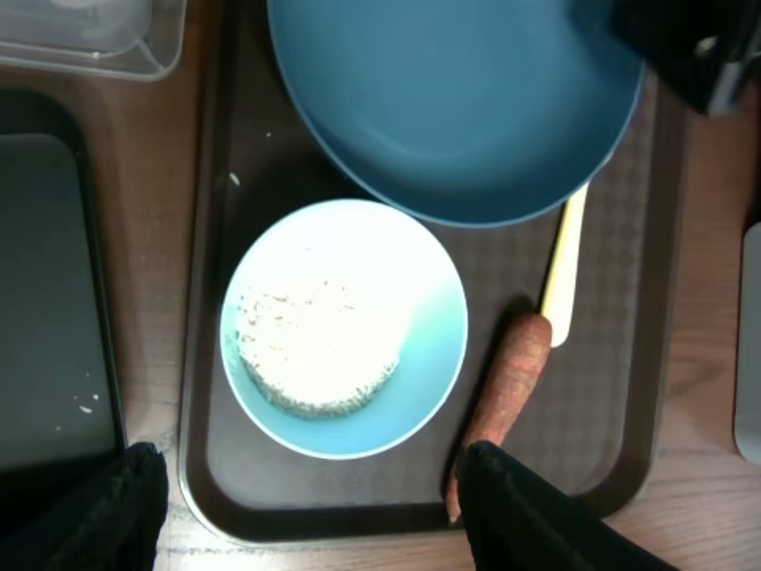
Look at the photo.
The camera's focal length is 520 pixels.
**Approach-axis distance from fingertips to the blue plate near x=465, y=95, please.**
24 centimetres

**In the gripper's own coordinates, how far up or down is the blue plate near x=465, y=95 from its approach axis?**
4 centimetres up

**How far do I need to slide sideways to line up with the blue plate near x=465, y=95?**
9 centimetres right

